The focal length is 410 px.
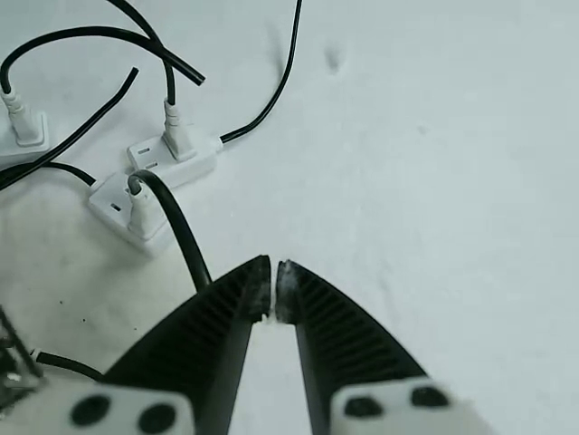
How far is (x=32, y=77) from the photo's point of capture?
28.0 cm

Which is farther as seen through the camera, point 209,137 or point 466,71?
point 466,71

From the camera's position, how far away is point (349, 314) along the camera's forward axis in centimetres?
10.9

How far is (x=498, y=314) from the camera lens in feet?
0.80

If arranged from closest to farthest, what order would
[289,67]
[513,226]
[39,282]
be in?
[39,282] → [513,226] → [289,67]

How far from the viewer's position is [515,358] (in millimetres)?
233

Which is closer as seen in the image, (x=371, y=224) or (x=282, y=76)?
(x=371, y=224)

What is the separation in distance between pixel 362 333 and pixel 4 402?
0.667 feet

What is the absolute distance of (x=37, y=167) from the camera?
245 millimetres

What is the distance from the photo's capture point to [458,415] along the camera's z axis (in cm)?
7.3

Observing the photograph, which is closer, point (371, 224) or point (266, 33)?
point (371, 224)

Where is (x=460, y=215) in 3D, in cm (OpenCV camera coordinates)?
(10.5, -0.2, 26.6)

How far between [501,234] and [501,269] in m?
0.02

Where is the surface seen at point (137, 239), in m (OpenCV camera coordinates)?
(-0.087, 0.012, 0.222)

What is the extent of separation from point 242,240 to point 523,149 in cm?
20.8

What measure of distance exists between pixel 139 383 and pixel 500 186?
26.4 cm

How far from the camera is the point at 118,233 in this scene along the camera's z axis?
23.1 centimetres

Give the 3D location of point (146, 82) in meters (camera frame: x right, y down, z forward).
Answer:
(-0.106, -0.094, 0.285)

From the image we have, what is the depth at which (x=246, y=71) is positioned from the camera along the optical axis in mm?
297

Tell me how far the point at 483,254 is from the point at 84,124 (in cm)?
26.5

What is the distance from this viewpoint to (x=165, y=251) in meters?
0.24

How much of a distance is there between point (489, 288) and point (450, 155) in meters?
0.09

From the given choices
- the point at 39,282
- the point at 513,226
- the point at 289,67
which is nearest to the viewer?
the point at 39,282
